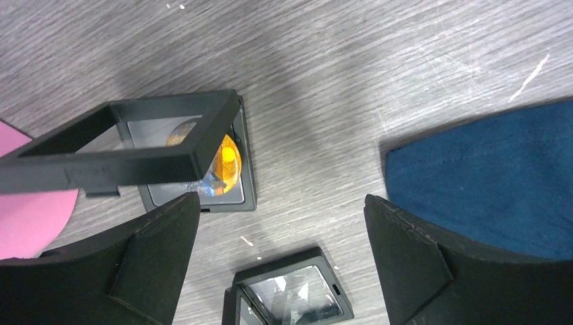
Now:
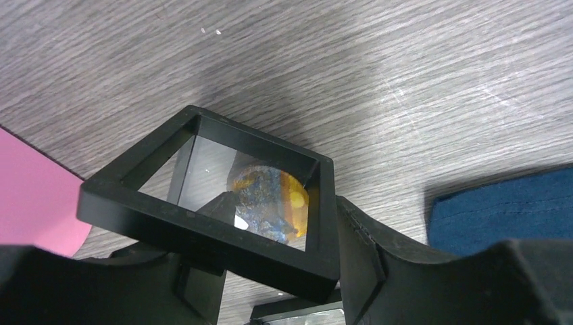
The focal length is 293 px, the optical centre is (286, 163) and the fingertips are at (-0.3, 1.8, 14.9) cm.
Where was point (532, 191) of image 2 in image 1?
[469, 138]
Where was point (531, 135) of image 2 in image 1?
[464, 87]
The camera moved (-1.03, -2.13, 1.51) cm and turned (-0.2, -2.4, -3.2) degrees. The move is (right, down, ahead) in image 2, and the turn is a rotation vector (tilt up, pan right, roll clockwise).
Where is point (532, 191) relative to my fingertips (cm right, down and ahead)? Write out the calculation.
Same point in image 1: (469, 138)
Lens distortion: small
Without the rotation = (469, 138) rotated by (0.2, 2.4, 3.2) degrees = (488, 147)
Shift in x = 488 - 532 = -44 px
Pixels from centre = 488 - 286 = 202 px
Depth = (focal length · move right - pixels from centre · move ahead) / shift = (293 · (-1.03) - 202 · 1.51) / (-44) = (-301.79 - 305.02) / (-44) = -606.81 / (-44) = 13.8 cm
Right of the camera = (x - centre x) · depth / focal length = (532 - 286) · 13.8 / 293 = 11.6 cm
Down from the camera = (y - centre y) · depth / focal length = (191 - 163) · 13.8 / 293 = 1.3 cm
From the fingertips = (right, down, depth) - fingertips = (11.6, 1.3, 13.8) - (-0.3, 1.8, 14.9) = (11.9, -0.5, -1.1) cm
Between the fingers? no
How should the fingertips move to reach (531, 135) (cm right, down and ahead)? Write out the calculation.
Same point in image 1: (464, 87)
Lens distortion: small
Without the rotation = (464, 87) rotated by (0.2, 2.4, 3.2) degrees = (486, 95)
Shift in x = 486 - 531 = -45 px
Pixels from centre = 486 - 286 = 200 px
Depth = (focal length · move right - pixels from centre · move ahead) / shift = (293 · (-1.03) - 200 · 1.51) / (-45) = (-301.79 - 302) / (-45) = -603.79 / (-45) = 13.4 cm
Right of the camera ≈ 11.4 cm
Down from the camera ≈ -1.3 cm
From the fingertips = (right, down, depth) - fingertips = (11.4, -1.3, 13.4) - (-0.3, 1.8, 14.9) = (11.7, -3.1, -1.5) cm
Between the fingers? no
